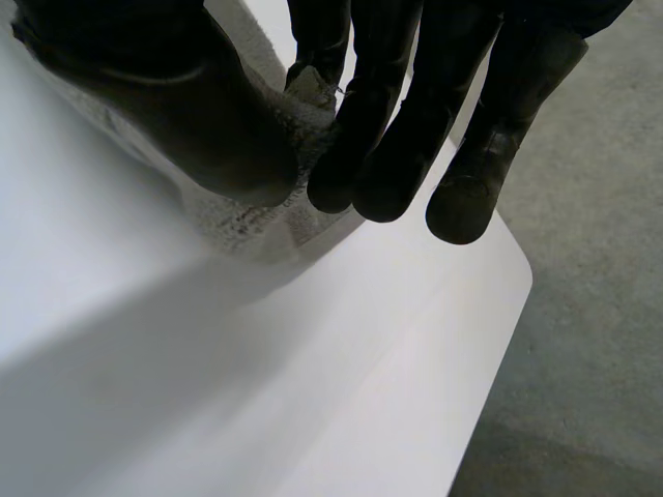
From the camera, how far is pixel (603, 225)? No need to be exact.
Its depth is about 635 millimetres.
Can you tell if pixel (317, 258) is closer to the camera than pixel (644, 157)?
Yes.
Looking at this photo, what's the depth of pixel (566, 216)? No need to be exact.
It's 661 millimetres away.
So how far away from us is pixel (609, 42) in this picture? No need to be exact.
It's roughly 548 millimetres from the lens.
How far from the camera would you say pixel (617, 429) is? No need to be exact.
It's 744 millimetres away.
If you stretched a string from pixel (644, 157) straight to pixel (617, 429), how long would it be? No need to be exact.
approx 501 millimetres
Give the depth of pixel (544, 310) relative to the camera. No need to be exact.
About 739 millimetres from the camera.
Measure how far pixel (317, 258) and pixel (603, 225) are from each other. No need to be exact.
About 525 millimetres, straight-line.
